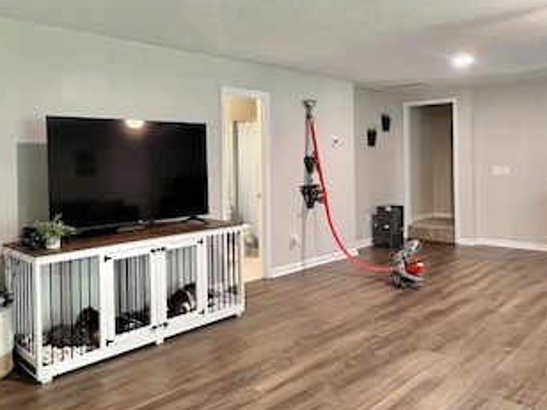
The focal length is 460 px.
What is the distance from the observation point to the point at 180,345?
3518 millimetres

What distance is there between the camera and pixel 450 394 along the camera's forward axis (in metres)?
2.85

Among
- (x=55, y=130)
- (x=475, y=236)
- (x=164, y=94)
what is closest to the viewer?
(x=55, y=130)

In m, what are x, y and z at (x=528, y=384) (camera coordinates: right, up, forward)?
(1.49, -1.04, 3.00)

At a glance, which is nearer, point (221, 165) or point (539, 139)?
point (221, 165)

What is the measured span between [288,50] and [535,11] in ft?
6.50

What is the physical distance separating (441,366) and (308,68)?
135 inches

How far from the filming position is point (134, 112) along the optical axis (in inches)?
153

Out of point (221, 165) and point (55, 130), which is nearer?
point (55, 130)

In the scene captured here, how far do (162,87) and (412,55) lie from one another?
8.46 ft

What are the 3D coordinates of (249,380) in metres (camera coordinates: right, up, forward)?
(-0.17, -1.07, 2.97)

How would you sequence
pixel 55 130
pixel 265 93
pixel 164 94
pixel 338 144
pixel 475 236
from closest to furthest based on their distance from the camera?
1. pixel 55 130
2. pixel 164 94
3. pixel 265 93
4. pixel 338 144
5. pixel 475 236

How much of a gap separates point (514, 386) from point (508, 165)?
15.7 feet

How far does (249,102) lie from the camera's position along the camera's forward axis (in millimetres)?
5777

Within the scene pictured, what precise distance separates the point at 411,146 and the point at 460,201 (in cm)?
125

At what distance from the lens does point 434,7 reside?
10.4 feet

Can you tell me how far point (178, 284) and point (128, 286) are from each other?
45cm

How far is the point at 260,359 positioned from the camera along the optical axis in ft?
10.7

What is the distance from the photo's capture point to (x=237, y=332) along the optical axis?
3.75 m

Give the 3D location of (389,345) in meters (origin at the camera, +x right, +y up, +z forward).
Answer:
(0.81, -0.99, 3.52)

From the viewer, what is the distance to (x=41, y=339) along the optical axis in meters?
2.85

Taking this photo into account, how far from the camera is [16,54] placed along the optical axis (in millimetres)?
3103
